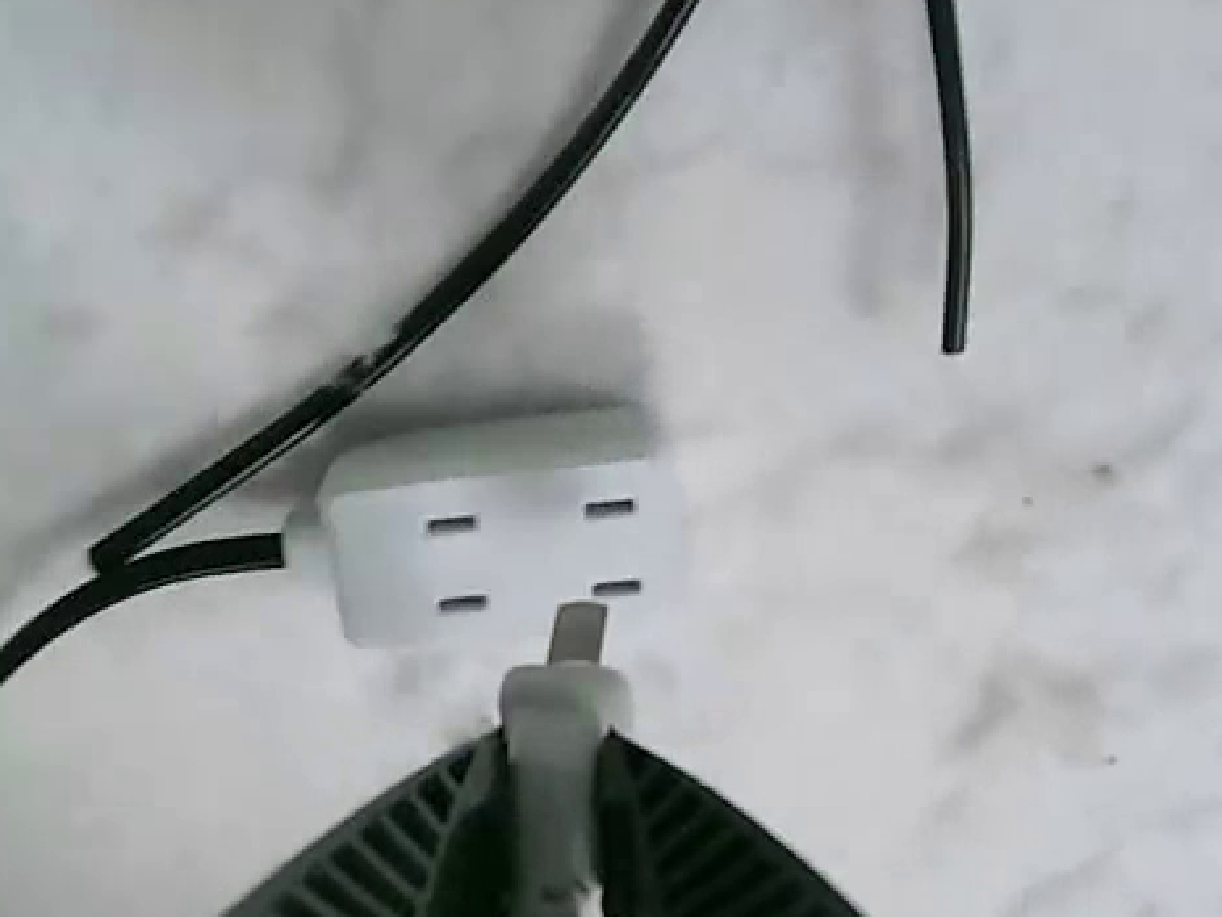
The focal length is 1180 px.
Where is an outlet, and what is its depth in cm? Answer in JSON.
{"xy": [482, 526], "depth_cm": 17.7}
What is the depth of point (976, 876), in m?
0.224
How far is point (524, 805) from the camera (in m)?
0.126
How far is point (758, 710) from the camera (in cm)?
20.7
